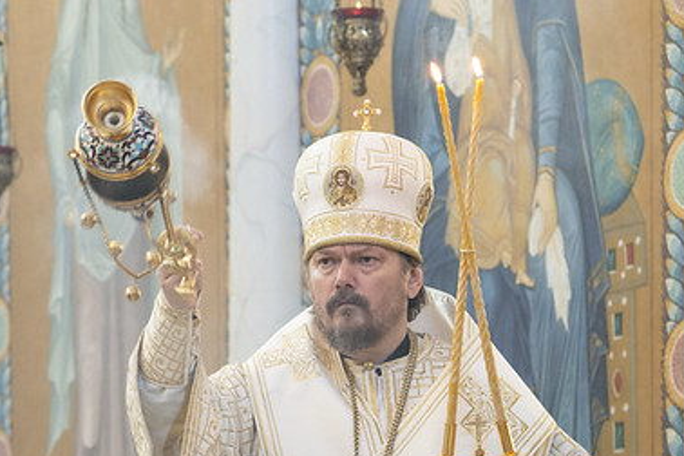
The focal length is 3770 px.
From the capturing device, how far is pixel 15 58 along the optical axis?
20.2 meters

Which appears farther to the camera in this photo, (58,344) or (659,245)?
(58,344)

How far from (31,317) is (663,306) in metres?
7.61

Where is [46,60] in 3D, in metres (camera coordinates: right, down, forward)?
(-1.56, -0.88, 19.78)

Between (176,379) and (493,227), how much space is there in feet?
23.9

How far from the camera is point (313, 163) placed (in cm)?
756

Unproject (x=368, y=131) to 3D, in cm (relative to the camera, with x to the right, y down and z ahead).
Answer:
(5, -20, 773)

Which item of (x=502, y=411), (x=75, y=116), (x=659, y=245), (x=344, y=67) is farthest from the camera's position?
(x=75, y=116)

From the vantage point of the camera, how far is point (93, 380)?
19.0 meters

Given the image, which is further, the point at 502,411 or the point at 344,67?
the point at 344,67

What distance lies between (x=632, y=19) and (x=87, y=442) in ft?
21.6

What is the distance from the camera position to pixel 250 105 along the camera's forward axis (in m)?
16.1

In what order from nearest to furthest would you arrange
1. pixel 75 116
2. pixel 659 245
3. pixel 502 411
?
pixel 502 411 < pixel 659 245 < pixel 75 116

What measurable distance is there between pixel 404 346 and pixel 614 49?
5875mm

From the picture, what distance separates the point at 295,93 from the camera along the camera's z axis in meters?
16.1

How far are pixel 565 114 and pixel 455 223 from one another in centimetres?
103

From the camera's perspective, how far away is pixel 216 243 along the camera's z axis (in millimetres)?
17032

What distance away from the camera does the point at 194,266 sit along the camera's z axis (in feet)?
22.1

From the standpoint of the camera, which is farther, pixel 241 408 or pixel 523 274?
pixel 523 274

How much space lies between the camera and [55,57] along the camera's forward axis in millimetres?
19670

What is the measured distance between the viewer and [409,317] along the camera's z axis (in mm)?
7685

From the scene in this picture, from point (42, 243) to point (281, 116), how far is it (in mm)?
4085

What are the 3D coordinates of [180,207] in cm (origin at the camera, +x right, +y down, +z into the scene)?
(-78, -10, 1806)
